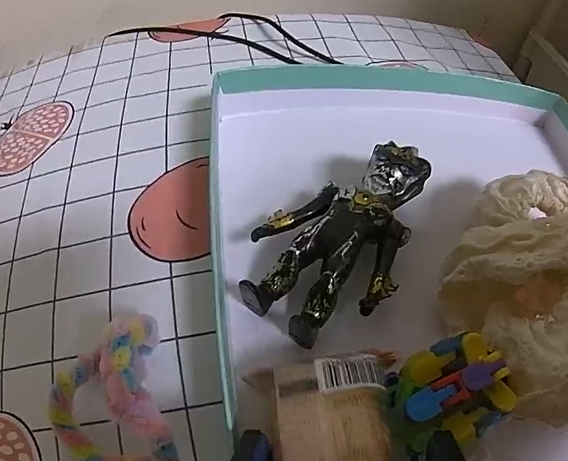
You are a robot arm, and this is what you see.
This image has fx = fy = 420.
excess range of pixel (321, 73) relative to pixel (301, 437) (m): 0.13
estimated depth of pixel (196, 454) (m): 0.14
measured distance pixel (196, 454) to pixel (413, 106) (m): 0.23
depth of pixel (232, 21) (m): 0.33
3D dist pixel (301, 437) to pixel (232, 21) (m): 0.33
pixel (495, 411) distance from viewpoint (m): 0.11
